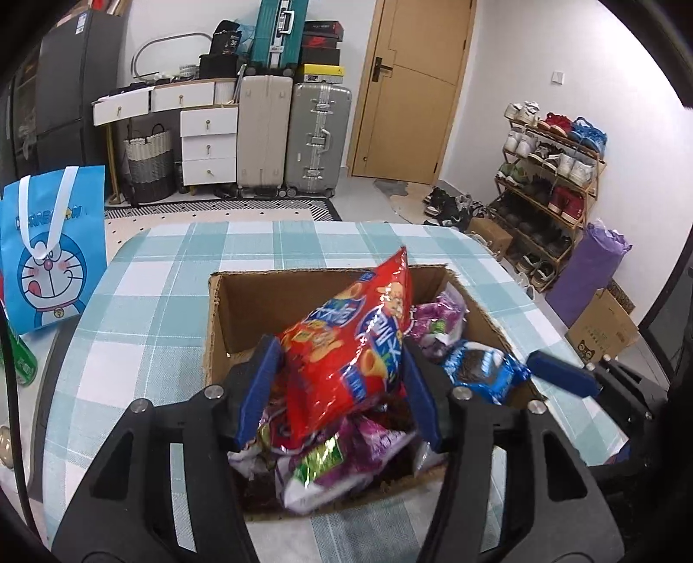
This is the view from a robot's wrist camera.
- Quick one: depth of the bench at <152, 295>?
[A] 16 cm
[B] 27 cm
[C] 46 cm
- B
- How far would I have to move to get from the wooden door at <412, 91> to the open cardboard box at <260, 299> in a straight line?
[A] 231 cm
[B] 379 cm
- A
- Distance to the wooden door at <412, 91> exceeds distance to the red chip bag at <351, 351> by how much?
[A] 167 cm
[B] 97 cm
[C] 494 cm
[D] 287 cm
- A
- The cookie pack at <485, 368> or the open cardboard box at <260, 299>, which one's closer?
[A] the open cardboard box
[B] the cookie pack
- B
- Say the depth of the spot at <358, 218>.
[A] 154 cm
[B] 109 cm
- A
